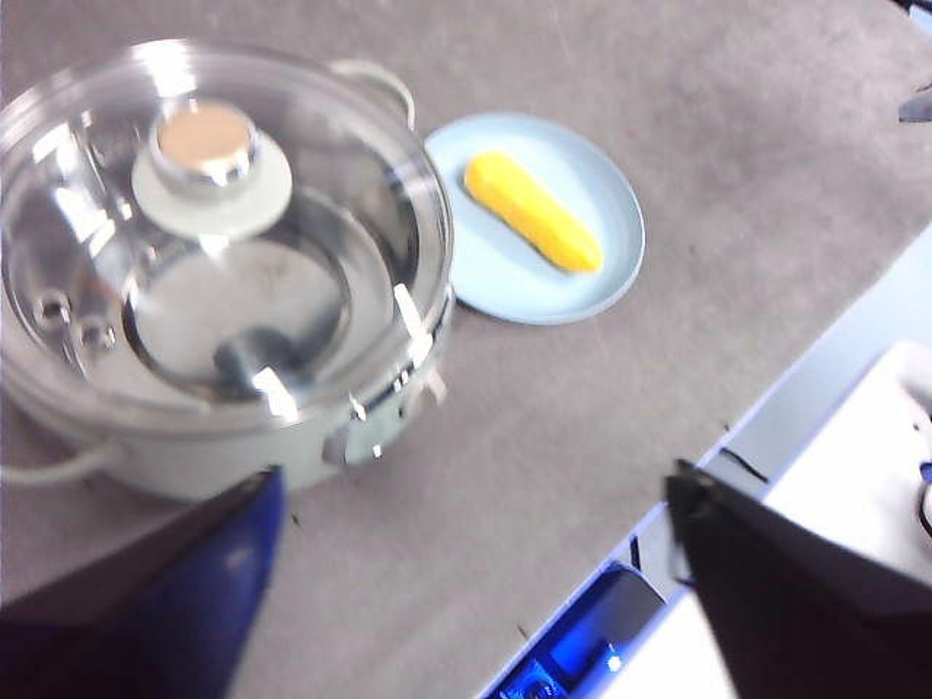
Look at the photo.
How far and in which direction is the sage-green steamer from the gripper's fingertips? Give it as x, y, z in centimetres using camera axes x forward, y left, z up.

(17.6, 13.9, -2.1)

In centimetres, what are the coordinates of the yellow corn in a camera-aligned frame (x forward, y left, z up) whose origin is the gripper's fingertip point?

(38.4, -4.3, 13.5)

